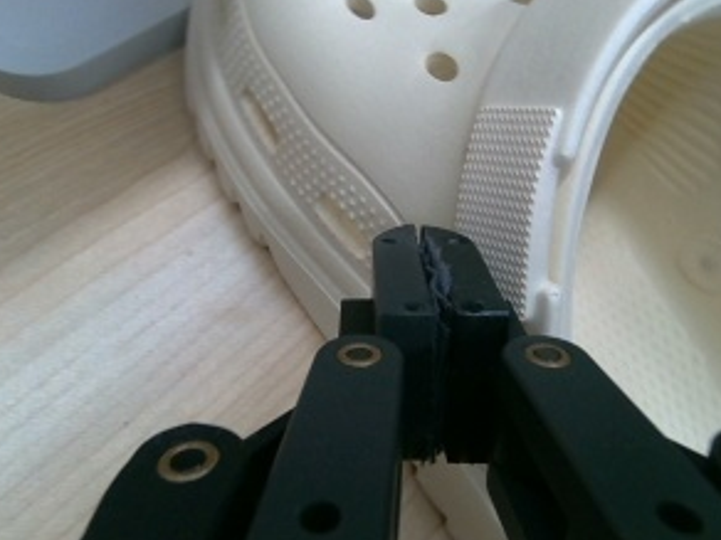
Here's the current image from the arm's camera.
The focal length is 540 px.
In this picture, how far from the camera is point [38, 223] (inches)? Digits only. 5.9
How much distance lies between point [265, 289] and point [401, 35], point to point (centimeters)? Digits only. 8.0
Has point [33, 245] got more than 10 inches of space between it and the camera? no
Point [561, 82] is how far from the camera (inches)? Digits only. 3.7
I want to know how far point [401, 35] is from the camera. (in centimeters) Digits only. 12.4
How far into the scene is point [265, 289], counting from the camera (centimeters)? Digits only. 15.9
